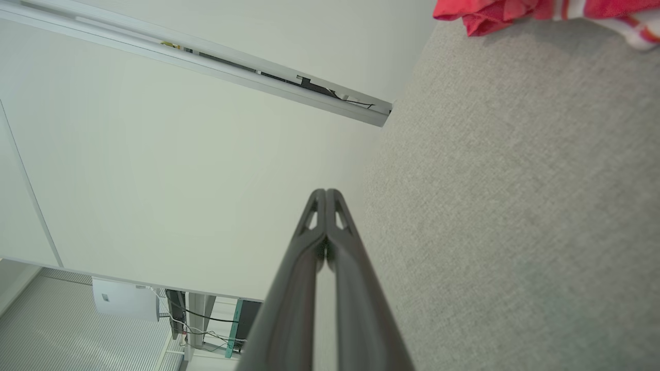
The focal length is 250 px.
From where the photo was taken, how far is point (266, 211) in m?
0.879

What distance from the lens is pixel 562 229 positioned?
11.7 centimetres

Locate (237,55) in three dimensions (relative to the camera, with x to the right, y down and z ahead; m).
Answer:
(-0.216, -0.298, 0.595)

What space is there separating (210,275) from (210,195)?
46.3cm

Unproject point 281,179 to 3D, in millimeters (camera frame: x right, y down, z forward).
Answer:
(-150, -8, 799)

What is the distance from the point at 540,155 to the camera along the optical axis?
0.134 meters

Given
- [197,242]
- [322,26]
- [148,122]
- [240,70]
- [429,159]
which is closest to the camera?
[429,159]

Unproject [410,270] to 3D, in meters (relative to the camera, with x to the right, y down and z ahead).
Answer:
(0.070, 0.076, 0.215)

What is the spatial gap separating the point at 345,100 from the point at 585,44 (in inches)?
22.41

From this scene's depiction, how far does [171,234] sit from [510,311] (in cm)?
106.8

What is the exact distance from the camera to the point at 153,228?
92.0 centimetres

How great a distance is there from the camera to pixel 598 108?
113 mm

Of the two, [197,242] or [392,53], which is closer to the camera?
[392,53]

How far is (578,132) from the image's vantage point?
0.119 m

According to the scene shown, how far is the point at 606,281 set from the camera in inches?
3.81

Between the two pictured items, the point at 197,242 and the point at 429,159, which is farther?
the point at 197,242

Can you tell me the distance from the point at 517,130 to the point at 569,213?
0.192 feet

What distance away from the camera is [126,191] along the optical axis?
82.1cm

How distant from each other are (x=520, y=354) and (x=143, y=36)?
2.658 feet

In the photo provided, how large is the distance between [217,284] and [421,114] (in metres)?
1.176

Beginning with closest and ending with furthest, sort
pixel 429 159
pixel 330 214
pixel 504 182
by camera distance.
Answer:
pixel 330 214
pixel 504 182
pixel 429 159

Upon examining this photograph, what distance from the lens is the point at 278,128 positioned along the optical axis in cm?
70.0

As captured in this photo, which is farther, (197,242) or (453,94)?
(197,242)
